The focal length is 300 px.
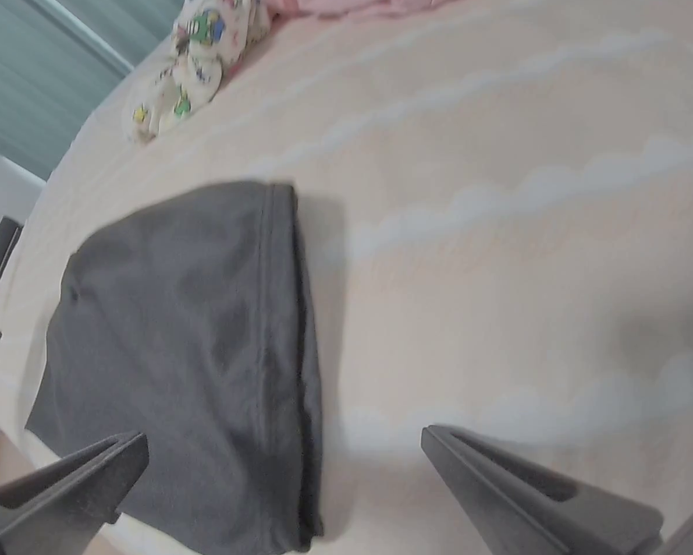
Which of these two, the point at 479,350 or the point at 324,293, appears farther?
the point at 324,293

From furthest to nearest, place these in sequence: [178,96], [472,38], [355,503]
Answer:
[178,96], [472,38], [355,503]

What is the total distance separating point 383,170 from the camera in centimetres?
14.6

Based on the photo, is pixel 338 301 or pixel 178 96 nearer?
pixel 338 301

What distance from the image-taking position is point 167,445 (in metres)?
0.112

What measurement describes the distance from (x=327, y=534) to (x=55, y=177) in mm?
1451

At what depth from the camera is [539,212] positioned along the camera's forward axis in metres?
0.109

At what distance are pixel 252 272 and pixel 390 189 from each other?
74 millimetres

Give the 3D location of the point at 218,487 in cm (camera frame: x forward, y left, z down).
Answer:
(9.6, 4.7, 8.4)

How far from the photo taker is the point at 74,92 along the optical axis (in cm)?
121.5

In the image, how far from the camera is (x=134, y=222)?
0.170 meters

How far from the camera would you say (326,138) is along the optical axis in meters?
0.173

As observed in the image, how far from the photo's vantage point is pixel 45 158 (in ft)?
5.122

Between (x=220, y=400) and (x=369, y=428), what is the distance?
59 mm

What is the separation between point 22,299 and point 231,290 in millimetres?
702

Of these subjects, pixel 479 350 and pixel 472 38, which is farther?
pixel 472 38

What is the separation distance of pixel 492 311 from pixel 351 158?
0.105 metres

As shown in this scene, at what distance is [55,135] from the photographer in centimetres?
142.6

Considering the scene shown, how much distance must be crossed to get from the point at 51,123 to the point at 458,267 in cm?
262.3

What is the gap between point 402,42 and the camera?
0.184 m

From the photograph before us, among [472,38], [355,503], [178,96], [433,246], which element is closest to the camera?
[355,503]

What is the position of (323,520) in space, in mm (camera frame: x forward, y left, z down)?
(92, 4, 89)

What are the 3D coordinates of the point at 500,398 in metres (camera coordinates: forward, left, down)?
(0.091, -0.051, 0.038)
